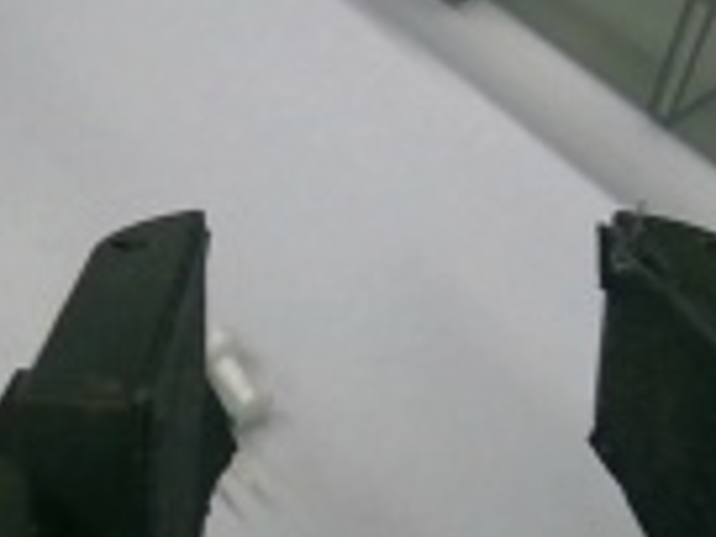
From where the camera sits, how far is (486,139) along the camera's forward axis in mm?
209

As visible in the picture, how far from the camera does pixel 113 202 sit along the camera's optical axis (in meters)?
0.19

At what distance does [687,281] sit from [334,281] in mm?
101

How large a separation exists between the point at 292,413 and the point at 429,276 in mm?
34

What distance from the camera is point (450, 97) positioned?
215mm

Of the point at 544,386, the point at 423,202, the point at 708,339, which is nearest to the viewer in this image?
the point at 708,339

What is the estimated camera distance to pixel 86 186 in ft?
0.64

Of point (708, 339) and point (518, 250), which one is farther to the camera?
point (518, 250)

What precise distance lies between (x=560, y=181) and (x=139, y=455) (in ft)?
0.47

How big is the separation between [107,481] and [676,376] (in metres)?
0.04

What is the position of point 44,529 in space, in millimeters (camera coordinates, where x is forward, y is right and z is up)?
(74, -20, -17)

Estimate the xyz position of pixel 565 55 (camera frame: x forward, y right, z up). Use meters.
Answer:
(0.224, 0.040, 0.042)

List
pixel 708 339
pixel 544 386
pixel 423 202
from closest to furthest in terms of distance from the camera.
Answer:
pixel 708 339
pixel 544 386
pixel 423 202

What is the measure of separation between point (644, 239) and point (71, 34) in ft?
0.49

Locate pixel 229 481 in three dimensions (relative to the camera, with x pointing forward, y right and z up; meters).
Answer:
(0.164, -0.019, -0.030)

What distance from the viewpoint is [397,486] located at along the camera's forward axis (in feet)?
0.54

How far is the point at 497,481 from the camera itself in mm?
167

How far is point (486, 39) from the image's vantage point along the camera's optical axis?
0.739 feet

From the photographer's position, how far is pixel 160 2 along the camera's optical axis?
225mm

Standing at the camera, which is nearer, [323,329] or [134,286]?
[134,286]

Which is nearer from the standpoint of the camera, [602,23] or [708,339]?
[708,339]

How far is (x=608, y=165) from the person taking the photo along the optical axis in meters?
0.21

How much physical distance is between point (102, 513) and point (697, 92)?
155 millimetres
